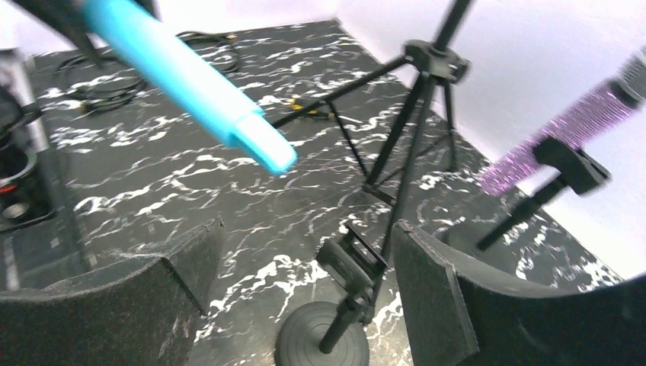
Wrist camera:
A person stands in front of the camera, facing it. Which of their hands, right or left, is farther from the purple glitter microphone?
Right.
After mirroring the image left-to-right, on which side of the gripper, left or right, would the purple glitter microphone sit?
Left.
